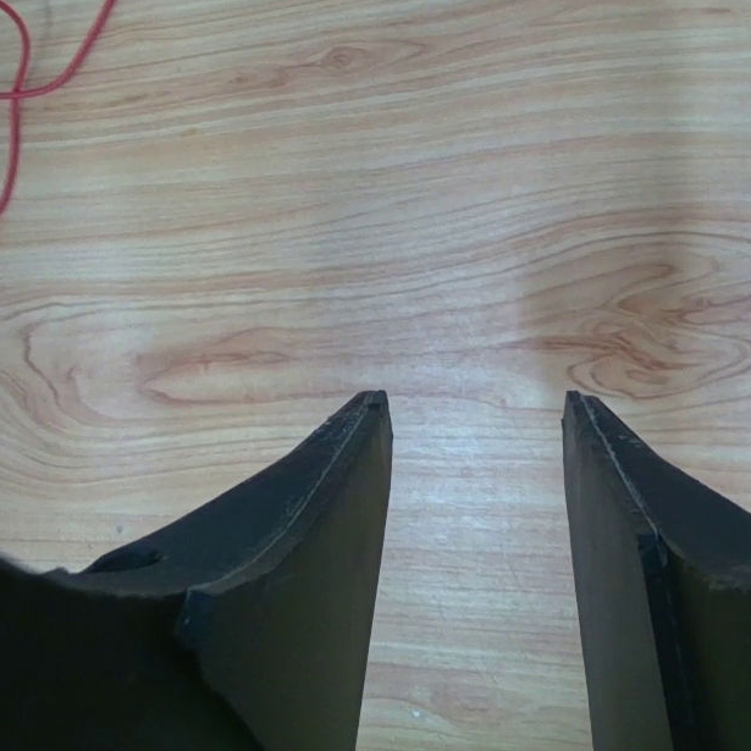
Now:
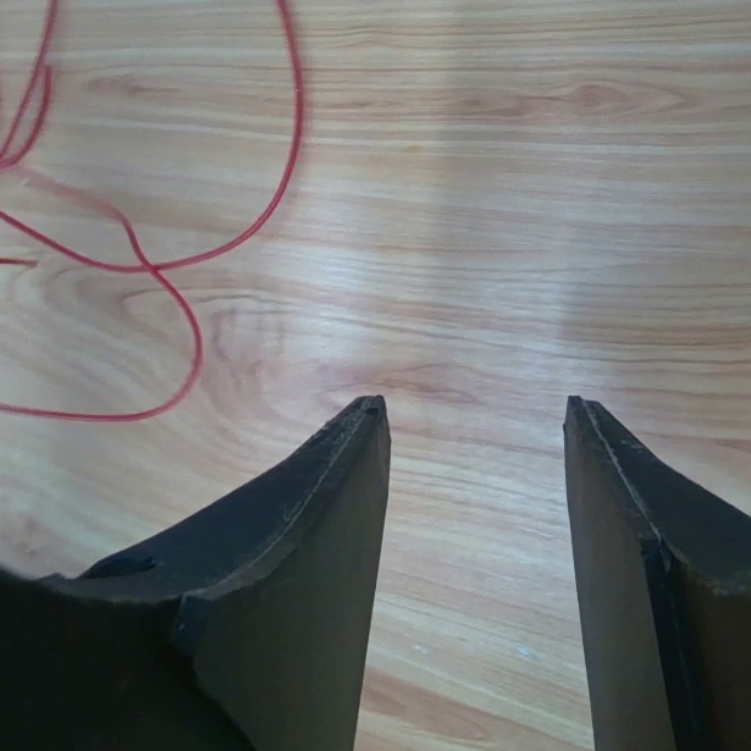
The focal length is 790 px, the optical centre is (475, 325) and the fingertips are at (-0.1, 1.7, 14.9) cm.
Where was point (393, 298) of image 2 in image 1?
[195, 276]
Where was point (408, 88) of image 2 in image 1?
[176, 77]
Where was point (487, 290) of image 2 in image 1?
[281, 250]
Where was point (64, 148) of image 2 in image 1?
out of view
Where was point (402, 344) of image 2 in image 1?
[210, 319]
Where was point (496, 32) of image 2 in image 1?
[250, 13]
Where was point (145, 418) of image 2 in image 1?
out of view
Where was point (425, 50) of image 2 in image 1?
[188, 39]
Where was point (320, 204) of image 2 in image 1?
[108, 200]
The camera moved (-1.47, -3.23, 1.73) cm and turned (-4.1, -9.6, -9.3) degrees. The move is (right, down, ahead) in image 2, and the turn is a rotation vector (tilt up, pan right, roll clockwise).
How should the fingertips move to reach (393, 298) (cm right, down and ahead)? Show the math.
Same point in image 1: (195, 276)
Lens distortion: small
Corrected for the turn = (195, 276) rotated by (4.1, 9.6, 9.3) degrees = (350, 190)
Shift in y = 190 − 298 = -108 px
Pixels from centre = 190 − 325 = -135 px
Depth = (focal length × move down − pixels from centre × move ahead) ÷ shift = (790 × (-3.23) − (-135) × 1.73) ÷ (-108) = (-2551.7 − (-233.55)) ÷ (-108) = -2318.15 ÷ (-108) = 21.5 cm
Right of the camera = (x − centre x) × depth ÷ focal length = (393 − 475) × 21.5 ÷ 790 = -2.2 cm
Down from the camera = (y − centre y) × depth ÷ focal length = (298 − 325) × 21.5 ÷ 790 = -0.7 cm
From the fingertips = (right, down, depth) − fingertips = (-2.2, -0.7, 21.5) − (-0.1, 1.7, 14.9) = (-2.1, -2.4, 6.6) cm
Between the fingers? no
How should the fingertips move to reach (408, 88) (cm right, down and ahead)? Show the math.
Same point in image 1: (176, 77)
Lens distortion: small
Corrected for the turn = (176, 77) rotated by (4.1, 9.6, 9.3) degrees = (360, -8)
Shift in y = -8 − 88 = -96 px
Pixels from centre = -8 − 325 = -333 px
Depth = (focal length × move down − pixels from centre × move ahead) ÷ shift = (790 × (-3.23) − (-333) × 1.73) ÷ (-96) = (-2551.7 − (-576.09)) ÷ (-96) = -1975.61 ÷ (-96) = 20.6 cm
Right of the camera = (x − centre x) × depth ÷ focal length = (408 − 475) × 20.6 ÷ 790 = -1.7 cm
Down from the camera = (y − centre y) × depth ÷ focal length = (88 − 325) × 20.6 ÷ 790 = -6.2 cm
From the fingertips = (right, down, depth) − fingertips = (-1.7, -6.2, 20.6) − (-0.1, 1.7, 14.9) = (-1.6, -7.9, 5.7) cm
Between the fingers? no
